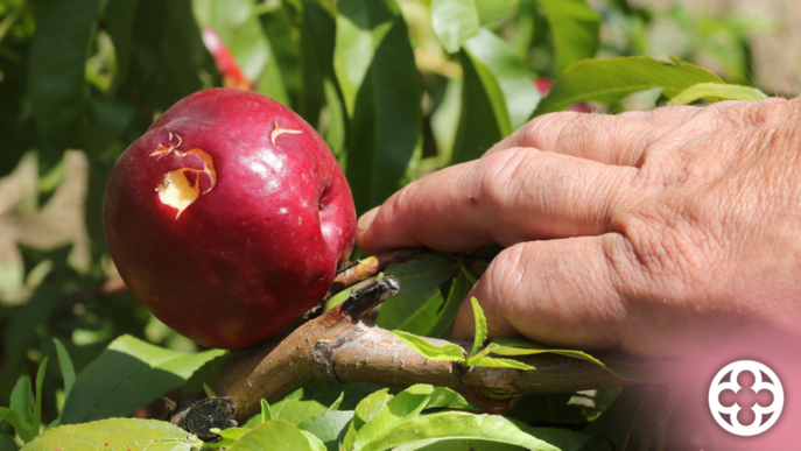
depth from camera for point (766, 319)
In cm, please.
16.1 centimetres
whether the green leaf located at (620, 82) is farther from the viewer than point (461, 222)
Yes
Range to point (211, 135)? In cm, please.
18.8 centimetres
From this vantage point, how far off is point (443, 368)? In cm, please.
18.2 centimetres
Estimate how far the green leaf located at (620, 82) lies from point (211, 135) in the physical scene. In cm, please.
12.3 centimetres
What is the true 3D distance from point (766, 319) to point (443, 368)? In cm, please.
6.6 centimetres
